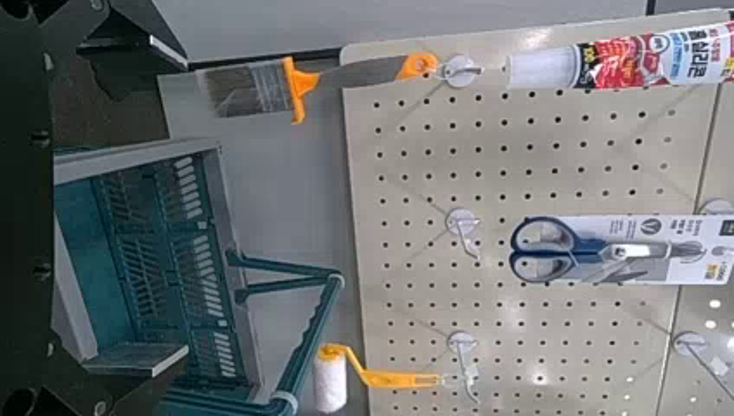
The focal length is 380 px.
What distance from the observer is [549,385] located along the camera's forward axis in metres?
0.52

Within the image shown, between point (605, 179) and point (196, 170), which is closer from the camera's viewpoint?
point (196, 170)

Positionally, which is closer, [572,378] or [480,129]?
[480,129]

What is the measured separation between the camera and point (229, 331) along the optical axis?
0.43 metres

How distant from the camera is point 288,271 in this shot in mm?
399

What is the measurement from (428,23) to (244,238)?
1.245ft

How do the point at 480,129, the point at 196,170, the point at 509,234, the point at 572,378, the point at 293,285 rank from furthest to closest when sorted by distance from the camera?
the point at 572,378 > the point at 509,234 > the point at 480,129 > the point at 293,285 > the point at 196,170

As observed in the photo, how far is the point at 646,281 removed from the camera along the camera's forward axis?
1.220 ft

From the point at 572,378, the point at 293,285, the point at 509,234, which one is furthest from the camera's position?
the point at 572,378

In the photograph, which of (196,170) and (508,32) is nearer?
(196,170)

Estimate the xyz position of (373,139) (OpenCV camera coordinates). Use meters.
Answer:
(0.004, -0.088, 0.453)

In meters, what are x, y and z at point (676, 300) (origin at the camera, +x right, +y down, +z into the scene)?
(0.379, 0.109, 0.461)

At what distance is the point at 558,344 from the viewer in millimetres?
497

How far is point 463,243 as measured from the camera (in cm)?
47.2

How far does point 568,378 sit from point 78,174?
23.10 inches

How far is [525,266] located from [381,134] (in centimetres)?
24.3

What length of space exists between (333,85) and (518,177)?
9.36 inches

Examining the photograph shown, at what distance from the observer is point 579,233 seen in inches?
14.46

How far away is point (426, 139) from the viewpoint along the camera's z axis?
44.3cm

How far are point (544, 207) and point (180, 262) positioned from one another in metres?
0.42

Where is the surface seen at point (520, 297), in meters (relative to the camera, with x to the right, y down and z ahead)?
(0.195, 0.110, 0.484)

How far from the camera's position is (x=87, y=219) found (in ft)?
1.30

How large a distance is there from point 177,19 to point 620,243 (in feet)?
1.86
